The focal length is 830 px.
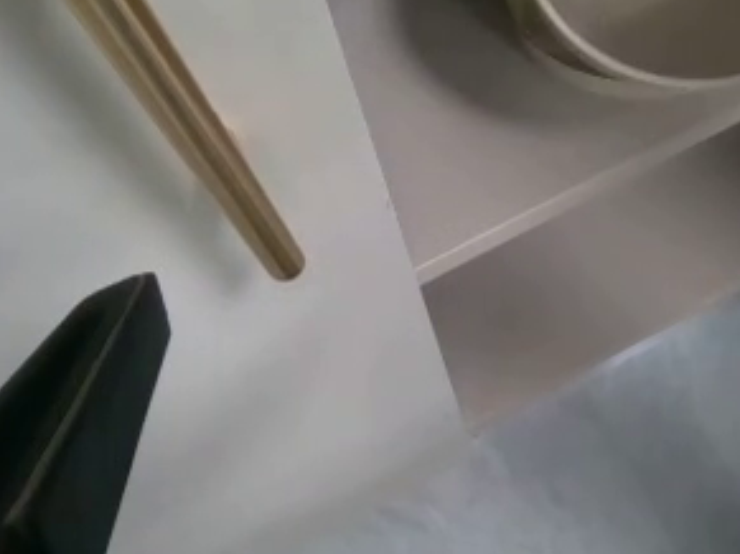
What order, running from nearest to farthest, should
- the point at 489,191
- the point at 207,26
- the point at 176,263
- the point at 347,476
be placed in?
the point at 207,26 → the point at 176,263 → the point at 489,191 → the point at 347,476

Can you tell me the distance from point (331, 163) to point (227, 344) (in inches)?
4.05

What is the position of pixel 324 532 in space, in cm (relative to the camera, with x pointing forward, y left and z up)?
(73.1, 4.0, -22.8)

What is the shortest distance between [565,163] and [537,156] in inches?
0.58

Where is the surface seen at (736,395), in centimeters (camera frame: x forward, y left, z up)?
(75.2, -34.2, -11.0)

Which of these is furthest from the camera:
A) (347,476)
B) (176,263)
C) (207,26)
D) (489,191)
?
(347,476)

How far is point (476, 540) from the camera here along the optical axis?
2.418ft

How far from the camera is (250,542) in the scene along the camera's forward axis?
0.638 m

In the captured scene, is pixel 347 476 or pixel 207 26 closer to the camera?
pixel 207 26

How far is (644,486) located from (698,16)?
46.5 cm

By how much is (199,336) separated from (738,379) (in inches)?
23.76

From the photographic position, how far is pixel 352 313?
0.366m

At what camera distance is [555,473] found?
74.7cm

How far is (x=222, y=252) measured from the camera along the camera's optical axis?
27.9 cm

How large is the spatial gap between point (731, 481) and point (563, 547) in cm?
16.6

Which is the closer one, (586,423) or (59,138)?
(59,138)

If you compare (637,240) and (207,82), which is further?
(637,240)

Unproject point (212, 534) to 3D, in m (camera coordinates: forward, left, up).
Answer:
(0.563, 0.107, -0.177)

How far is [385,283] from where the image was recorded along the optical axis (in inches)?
13.97

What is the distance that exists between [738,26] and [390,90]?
172 millimetres

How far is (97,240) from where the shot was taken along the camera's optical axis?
24.3 centimetres

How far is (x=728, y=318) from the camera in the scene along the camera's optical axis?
2.536 feet

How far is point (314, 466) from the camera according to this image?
538 mm
